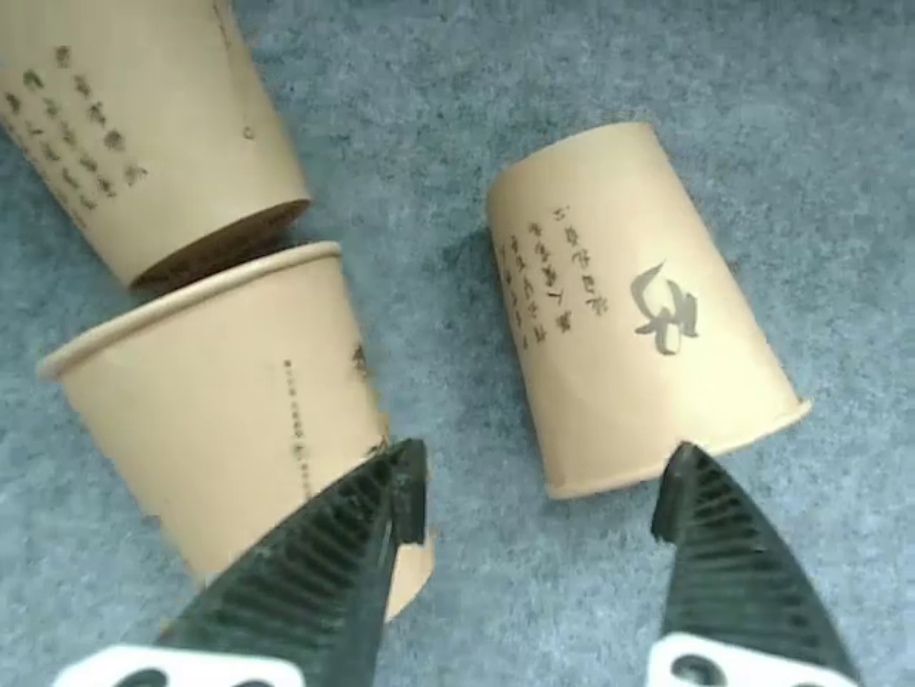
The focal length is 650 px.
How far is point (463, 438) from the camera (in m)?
0.219
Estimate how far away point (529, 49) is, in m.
0.234
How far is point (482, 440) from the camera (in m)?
0.219
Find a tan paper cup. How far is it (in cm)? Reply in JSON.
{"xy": [226, 397], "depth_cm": 13.8}
